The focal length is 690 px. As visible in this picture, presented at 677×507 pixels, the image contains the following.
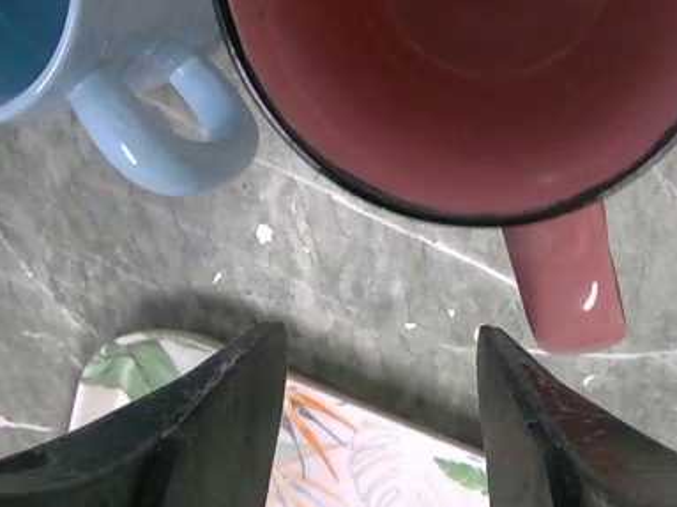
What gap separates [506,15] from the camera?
0.690 feet

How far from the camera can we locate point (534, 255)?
0.438ft

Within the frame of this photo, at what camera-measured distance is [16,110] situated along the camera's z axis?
17.2cm

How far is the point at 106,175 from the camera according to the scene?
0.926 feet

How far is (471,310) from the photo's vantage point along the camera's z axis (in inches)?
10.58

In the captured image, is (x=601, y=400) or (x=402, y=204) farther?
(x=601, y=400)

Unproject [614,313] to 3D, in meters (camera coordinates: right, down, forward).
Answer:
(0.057, 0.013, 0.139)

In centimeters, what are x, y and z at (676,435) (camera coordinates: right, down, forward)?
(13.8, 7.5, 27.0)

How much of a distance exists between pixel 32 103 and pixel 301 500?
219 millimetres

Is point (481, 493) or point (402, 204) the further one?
point (481, 493)

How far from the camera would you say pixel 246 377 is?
0.118 m

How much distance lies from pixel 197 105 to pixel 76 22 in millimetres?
66

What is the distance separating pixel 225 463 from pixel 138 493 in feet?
0.105

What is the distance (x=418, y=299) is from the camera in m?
0.272

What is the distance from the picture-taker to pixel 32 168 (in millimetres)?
289

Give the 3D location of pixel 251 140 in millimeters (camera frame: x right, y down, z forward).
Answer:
(-26, -35, 219)

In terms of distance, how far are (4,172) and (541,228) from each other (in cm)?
23.9

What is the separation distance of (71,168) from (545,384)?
23.3cm

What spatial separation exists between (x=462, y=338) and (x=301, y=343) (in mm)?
67

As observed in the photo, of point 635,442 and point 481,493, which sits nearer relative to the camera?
point 635,442

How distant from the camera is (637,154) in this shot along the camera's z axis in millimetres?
114

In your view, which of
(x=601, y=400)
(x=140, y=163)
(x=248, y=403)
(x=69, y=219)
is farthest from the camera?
(x=69, y=219)

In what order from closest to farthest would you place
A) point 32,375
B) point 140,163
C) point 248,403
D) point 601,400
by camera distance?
point 248,403
point 140,163
point 601,400
point 32,375
